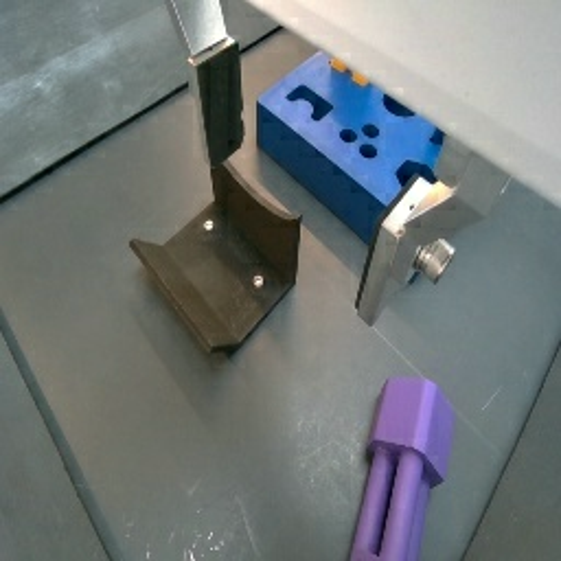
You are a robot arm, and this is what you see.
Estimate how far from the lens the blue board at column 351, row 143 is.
380 millimetres
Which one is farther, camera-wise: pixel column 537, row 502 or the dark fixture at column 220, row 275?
the dark fixture at column 220, row 275
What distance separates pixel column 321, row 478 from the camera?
265 millimetres
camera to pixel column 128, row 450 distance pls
273 millimetres
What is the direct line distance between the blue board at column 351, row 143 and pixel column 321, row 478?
262 millimetres
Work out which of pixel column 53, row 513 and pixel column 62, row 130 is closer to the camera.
pixel column 53, row 513
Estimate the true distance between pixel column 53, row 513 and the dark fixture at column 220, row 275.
191 millimetres
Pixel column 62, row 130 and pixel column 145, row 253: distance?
204 millimetres
